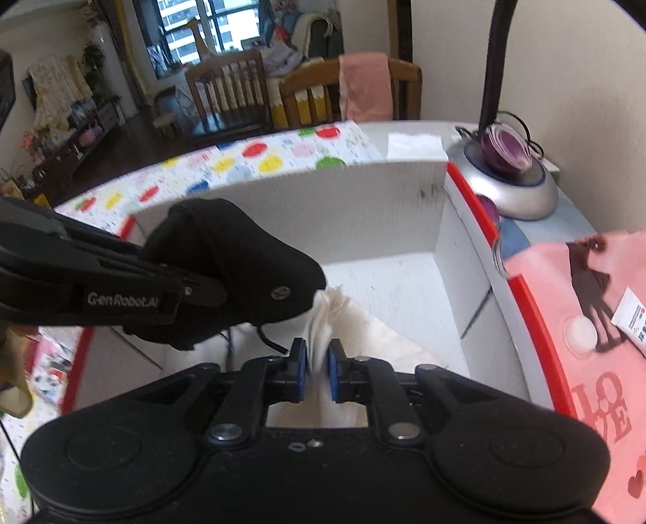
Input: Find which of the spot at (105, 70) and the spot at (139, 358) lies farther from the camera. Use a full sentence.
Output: Looking at the spot at (105, 70) and the spot at (139, 358), the one further back is the spot at (105, 70).
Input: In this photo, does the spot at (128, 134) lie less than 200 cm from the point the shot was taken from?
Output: no
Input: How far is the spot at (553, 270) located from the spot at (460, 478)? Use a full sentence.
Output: Going straight from the spot at (553, 270) to the spot at (460, 478) covers 28.0 cm.
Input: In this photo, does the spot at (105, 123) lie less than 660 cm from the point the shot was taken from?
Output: yes
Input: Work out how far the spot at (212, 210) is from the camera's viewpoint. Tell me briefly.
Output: The scene depth at the spot at (212, 210) is 15.6 cm.
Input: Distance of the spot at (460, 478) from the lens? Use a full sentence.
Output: As far as I can tell, the spot at (460, 478) is 4.0 cm from the camera.
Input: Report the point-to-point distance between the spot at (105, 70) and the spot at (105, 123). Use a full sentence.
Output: Going straight from the spot at (105, 70) to the spot at (105, 123) covers 93.7 cm.
